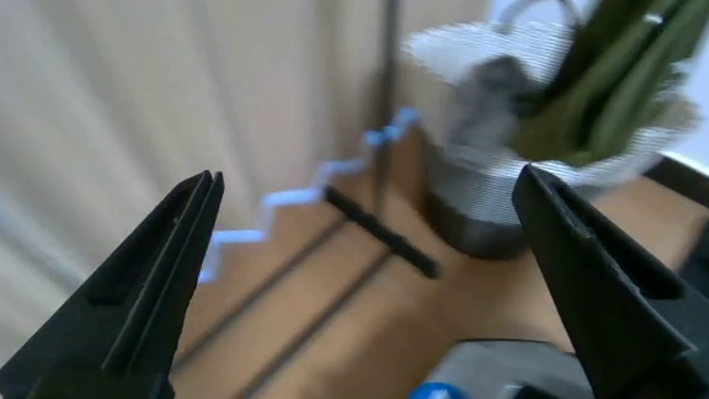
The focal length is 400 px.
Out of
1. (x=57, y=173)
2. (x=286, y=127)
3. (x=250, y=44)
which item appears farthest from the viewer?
(x=286, y=127)

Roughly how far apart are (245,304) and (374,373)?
339 mm

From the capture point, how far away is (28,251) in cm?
62.0

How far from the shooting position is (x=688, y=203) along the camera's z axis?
1.169m

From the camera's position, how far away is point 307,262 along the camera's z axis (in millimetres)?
1021

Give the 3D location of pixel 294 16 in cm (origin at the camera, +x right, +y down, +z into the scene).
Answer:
(-11.4, -34.7, 75.5)

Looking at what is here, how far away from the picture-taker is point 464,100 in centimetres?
67.6

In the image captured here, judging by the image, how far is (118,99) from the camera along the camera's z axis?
62.4 cm

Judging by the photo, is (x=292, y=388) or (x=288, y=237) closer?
(x=292, y=388)

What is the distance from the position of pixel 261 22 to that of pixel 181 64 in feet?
0.588

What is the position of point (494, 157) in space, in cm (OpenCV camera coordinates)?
(24.6, -7.6, 72.4)

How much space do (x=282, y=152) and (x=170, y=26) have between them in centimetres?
43.3

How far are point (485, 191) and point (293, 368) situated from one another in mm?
555

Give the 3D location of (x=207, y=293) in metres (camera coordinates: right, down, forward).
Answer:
(-0.361, 0.229, 0.969)

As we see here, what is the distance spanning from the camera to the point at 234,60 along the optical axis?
2.488ft

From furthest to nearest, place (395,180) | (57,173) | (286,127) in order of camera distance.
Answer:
(395,180) > (286,127) > (57,173)

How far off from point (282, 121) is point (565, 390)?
735mm

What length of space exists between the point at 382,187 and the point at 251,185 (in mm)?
389

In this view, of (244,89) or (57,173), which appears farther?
(244,89)

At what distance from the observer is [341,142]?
112.8 centimetres

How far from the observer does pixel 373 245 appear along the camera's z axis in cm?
105.3

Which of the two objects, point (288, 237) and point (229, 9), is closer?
point (229, 9)

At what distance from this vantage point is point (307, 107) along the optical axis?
93.2 cm
